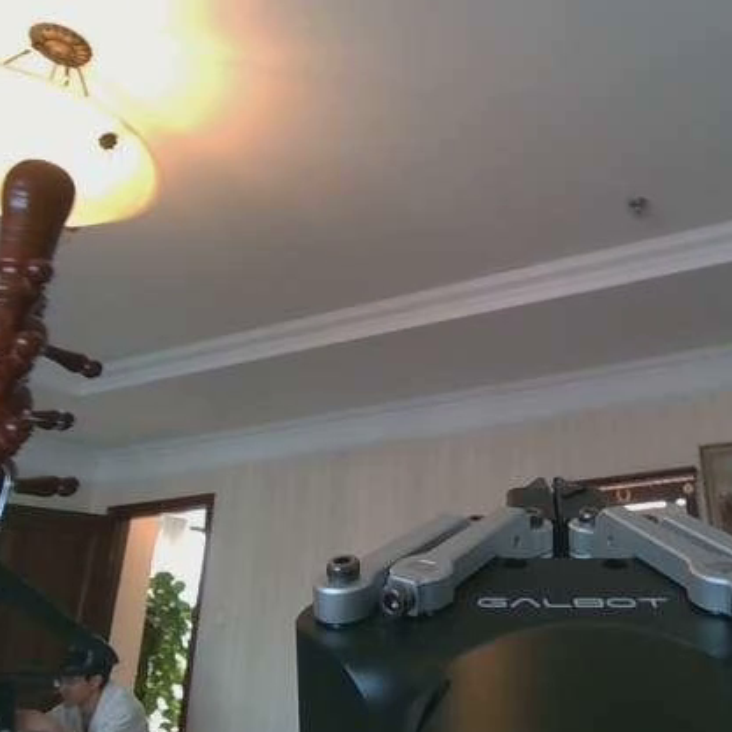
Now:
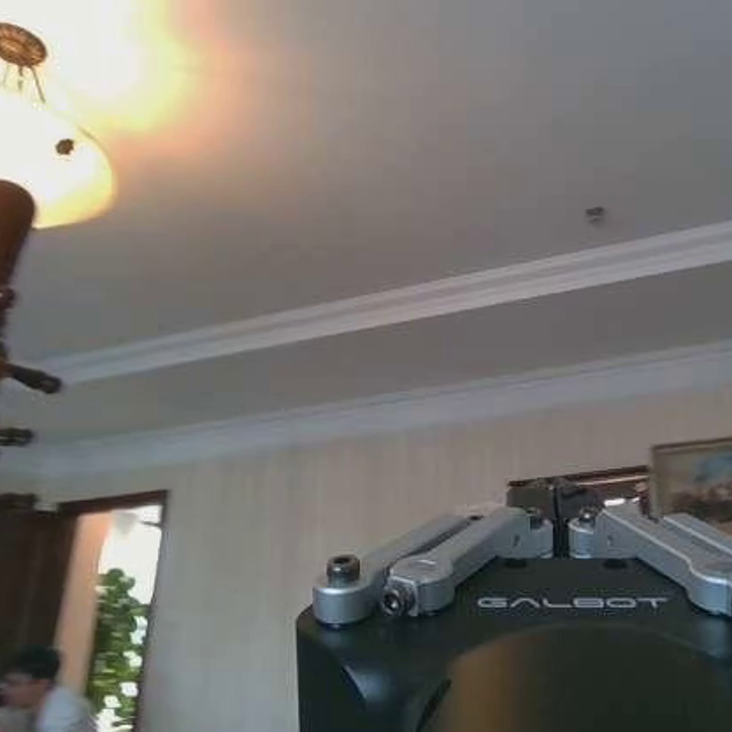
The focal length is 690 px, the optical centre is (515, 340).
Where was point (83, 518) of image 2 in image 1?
[133, 522]
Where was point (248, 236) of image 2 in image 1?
[288, 235]
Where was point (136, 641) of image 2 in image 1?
[184, 644]
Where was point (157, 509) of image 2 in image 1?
[202, 514]
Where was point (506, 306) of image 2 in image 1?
[547, 303]
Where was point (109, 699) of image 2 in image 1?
[159, 701]
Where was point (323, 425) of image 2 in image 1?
[365, 428]
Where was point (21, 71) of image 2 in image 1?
[68, 71]
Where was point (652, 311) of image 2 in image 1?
[697, 307]
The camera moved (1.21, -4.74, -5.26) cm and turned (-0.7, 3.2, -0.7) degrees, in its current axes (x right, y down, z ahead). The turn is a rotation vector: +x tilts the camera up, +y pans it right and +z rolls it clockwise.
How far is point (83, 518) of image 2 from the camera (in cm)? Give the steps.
In image 1: (133, 522)
Lens distortion: small
Corrected for the turn = (133, 522) rotated by (0.7, -3.2, 0.7) degrees = (80, 514)
Shift in y = 514 − 518 = -4 px, too small to triangulate
Depth ≈ 472.6 cm
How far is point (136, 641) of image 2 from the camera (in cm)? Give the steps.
In image 1: (184, 644)
Lens distortion: small
Corrected for the turn = (184, 644) rotated by (0.7, -3.2, 0.7) degrees = (133, 638)
Shift in x = 133 − 136 = -3 px, too small to triangulate
Depth ≈ 433.4 cm
